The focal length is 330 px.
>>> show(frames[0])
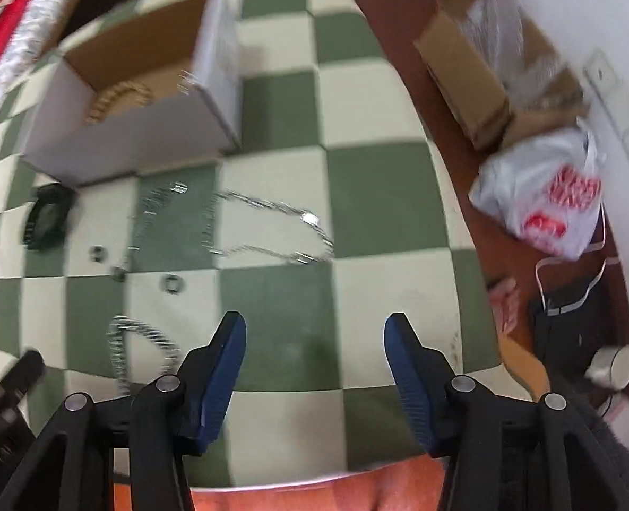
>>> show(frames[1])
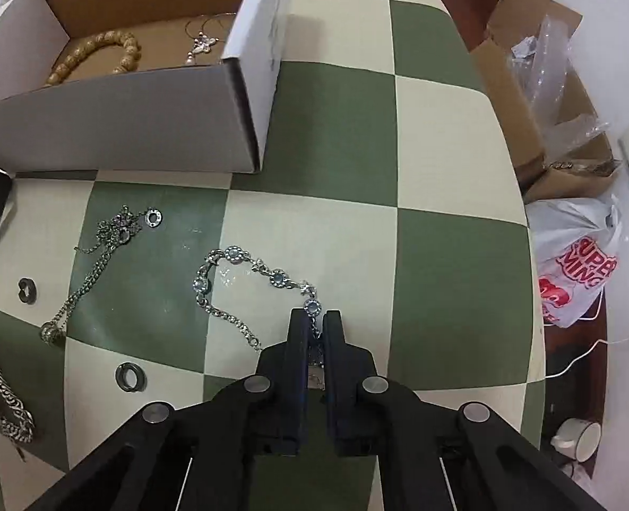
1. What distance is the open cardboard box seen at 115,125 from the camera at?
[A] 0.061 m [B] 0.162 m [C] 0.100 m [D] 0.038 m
C
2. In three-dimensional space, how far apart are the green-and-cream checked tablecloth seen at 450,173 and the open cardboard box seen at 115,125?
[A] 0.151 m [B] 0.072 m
A
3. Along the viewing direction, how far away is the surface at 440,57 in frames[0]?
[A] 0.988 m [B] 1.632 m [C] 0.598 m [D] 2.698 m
C
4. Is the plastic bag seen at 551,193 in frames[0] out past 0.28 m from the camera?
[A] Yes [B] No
A
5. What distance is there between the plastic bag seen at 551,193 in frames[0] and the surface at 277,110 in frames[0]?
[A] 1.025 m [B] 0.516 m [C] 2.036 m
B
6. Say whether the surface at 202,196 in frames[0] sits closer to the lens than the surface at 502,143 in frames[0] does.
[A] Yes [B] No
A
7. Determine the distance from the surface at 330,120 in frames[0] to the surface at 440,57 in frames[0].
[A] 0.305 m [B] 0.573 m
B
